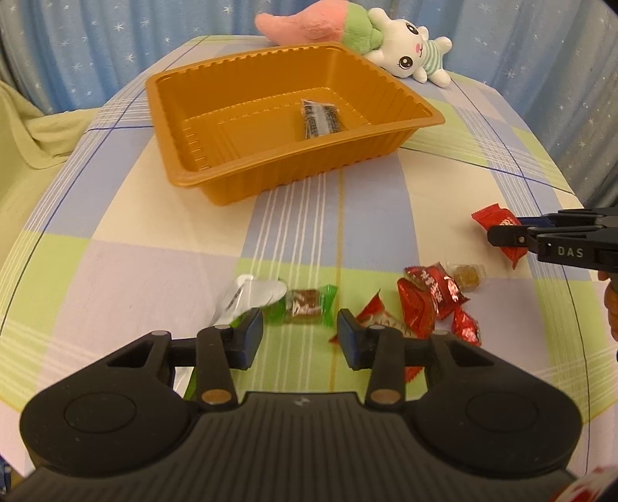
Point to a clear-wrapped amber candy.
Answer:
[466, 275]

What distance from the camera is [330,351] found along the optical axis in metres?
0.187

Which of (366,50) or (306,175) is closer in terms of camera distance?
(306,175)

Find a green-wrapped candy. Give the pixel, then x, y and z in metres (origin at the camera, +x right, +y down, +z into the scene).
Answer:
(305, 307), at (0.002, 0.042, 0.189)

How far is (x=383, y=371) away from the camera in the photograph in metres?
0.072

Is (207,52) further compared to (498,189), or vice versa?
(207,52)

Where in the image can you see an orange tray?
(216, 182)

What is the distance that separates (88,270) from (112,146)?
179 mm

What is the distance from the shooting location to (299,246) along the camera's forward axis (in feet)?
0.764

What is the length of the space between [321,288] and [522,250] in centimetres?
18.7

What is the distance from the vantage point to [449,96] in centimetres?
44.9

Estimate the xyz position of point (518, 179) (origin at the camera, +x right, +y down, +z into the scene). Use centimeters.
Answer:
(31.7, -9.6, 32.7)

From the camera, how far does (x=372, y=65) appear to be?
0.310m

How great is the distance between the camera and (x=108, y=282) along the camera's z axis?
0.196m

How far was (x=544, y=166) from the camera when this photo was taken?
36.6 cm

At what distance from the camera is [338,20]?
37.1cm

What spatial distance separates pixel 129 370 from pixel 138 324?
142mm

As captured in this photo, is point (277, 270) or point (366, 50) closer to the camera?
point (277, 270)

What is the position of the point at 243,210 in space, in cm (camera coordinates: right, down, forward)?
(-5.1, -3.0, 24.8)

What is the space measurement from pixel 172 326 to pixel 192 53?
1.805ft
